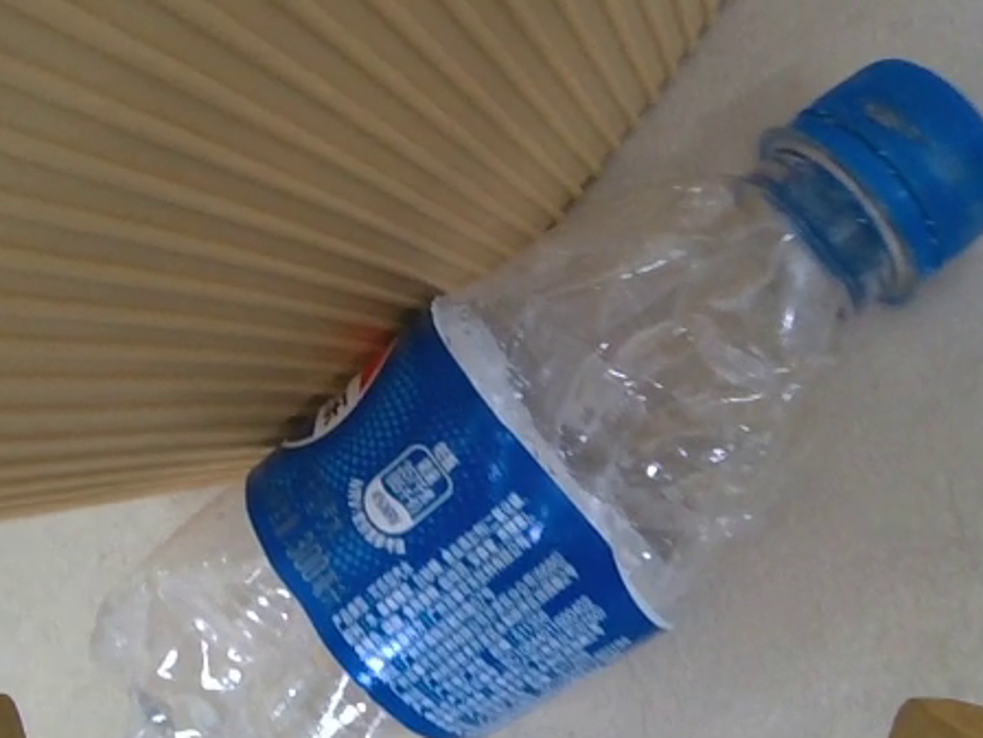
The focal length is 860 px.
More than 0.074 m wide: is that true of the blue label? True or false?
False
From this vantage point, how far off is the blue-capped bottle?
Approx. 0.118 m
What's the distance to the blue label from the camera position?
Approx. 0.120 m
